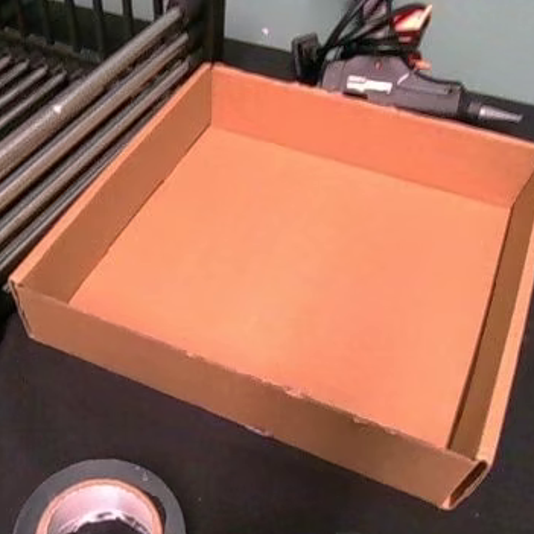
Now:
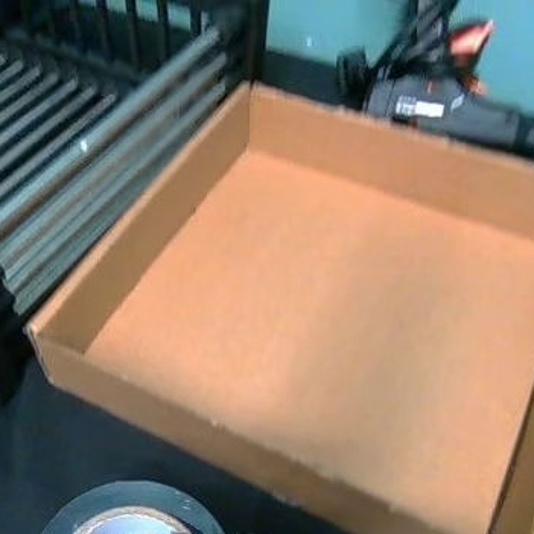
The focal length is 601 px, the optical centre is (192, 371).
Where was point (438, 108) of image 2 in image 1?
[386, 85]
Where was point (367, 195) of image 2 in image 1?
[324, 164]
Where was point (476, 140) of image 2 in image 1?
[422, 111]
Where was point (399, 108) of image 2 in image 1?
[350, 85]
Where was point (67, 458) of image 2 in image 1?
[49, 404]
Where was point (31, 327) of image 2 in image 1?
[12, 280]
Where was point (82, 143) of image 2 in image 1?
[57, 108]
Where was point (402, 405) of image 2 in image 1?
[363, 345]
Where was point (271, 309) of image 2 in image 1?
[238, 266]
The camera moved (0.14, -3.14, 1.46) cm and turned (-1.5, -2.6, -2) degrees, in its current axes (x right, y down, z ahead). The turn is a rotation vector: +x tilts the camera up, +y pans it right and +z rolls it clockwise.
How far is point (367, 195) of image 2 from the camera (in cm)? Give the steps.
In image 1: (324, 164)
Lens distortion: small
Without the rotation = (324, 164) rotated by (1.5, 2.6, 2) degrees = (362, 149)
Parallax in y = 149 - 195 = -46 px
Pixels from centre = 149 - 371 = -222 px
Depth = (focal length * move down - pixels from centre * move ahead) / parallax = (601 * (-3.14) - (-222) * 1.46) / (-46) = (-1887.14 - (-324.12)) / (-46) = -1563.02 / (-46) = 34.0 cm
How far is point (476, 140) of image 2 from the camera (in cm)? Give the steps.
In image 1: (422, 111)
Lens distortion: small
Without the rotation = (422, 111) rotated by (1.5, 2.6, 2) degrees = (466, 96)
Parallax in y = 96 - 140 = -44 px
Pixels from centre = 96 - 371 = -275 px
Depth = (focal length * move down - pixels from centre * move ahead) / parallax = (601 * (-3.14) - (-275) * 1.46) / (-44) = (-1887.14 - (-401.5)) / (-44) = -1485.64 / (-44) = 33.8 cm
